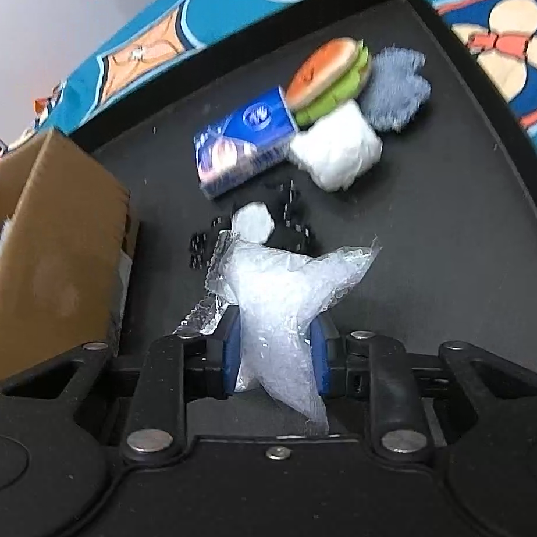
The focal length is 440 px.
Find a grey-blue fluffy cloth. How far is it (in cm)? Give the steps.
Position in the image: (400, 89)
Endpoints: (368, 81), (427, 102)
Span in the image = √((427 - 368)² + (102 - 81)²) = 63 px
Actual span ≈ 3.4 cm
Depth = focal length · actual span / span in the image = 440 · 3.4 / 63 = 23.7 cm
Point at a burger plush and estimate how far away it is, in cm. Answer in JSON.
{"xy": [327, 78], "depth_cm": 22.4}
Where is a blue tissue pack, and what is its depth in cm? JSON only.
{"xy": [246, 142], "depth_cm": 25.2}
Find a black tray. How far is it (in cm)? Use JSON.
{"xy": [470, 206], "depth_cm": 18.9}
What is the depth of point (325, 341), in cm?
10.1
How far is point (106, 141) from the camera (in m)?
0.384
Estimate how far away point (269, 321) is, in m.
0.125
